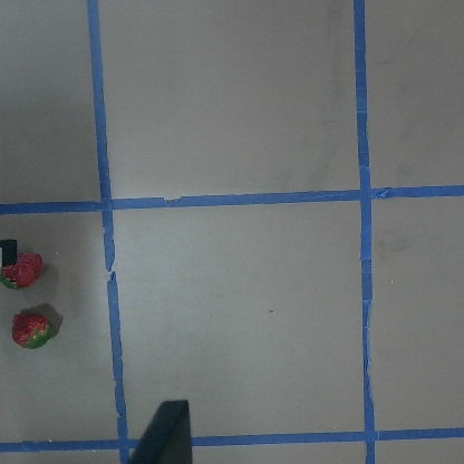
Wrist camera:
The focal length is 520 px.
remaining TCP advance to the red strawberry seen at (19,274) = 299 millimetres
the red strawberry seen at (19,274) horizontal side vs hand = Left
